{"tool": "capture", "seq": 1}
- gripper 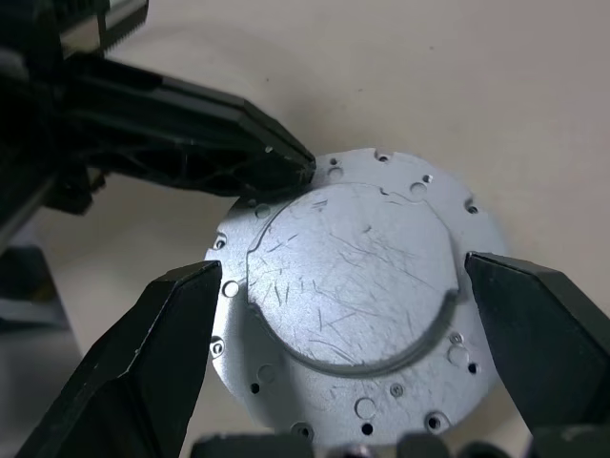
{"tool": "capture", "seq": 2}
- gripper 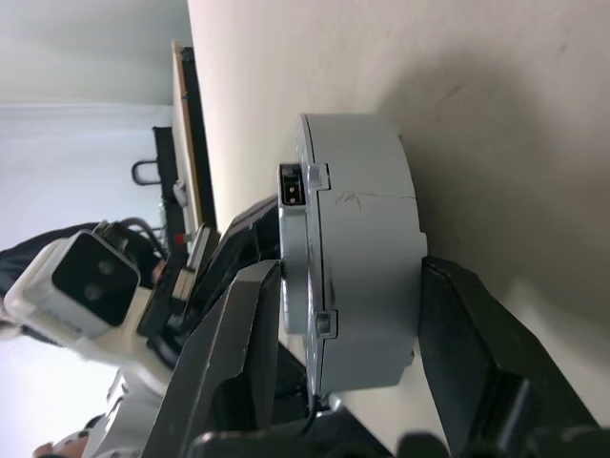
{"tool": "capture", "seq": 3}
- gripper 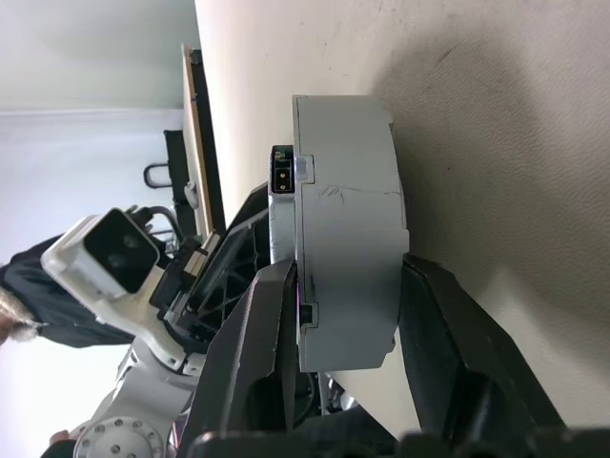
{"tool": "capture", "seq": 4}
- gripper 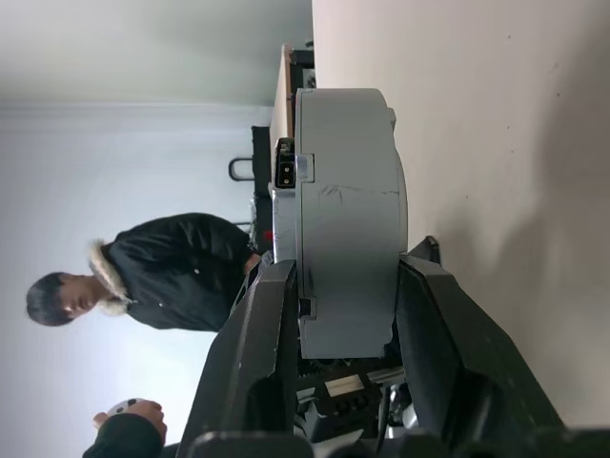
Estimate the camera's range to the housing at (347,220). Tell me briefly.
9.1 centimetres.

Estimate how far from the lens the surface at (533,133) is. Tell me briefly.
Around 16.2 centimetres.

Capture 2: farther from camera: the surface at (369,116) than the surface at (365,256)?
yes

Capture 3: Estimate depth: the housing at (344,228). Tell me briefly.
Estimated at 8.7 centimetres.

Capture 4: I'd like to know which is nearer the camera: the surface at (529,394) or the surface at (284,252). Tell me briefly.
The surface at (529,394), I think.

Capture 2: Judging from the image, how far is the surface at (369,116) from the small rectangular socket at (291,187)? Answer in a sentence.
My estimate is 3.1 centimetres.

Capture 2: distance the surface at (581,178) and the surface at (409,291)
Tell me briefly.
Roughly 4.3 centimetres.

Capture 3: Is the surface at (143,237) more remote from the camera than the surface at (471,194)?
yes

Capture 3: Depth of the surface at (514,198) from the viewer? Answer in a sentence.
The surface at (514,198) sits about 9.2 centimetres away.

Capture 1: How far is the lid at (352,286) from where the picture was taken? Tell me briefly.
9.8 centimetres, roughly.

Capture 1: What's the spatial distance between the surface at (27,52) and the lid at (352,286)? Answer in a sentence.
I'd say 9.1 centimetres.

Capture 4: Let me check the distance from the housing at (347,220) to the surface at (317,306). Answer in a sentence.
They're about 2.4 centimetres apart.

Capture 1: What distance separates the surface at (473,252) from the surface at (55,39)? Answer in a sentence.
It comes to 11.3 centimetres.

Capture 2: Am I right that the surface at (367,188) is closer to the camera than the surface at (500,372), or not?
no

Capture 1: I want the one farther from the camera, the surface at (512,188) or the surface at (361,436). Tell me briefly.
The surface at (512,188), by depth.

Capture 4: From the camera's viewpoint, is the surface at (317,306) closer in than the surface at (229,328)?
no

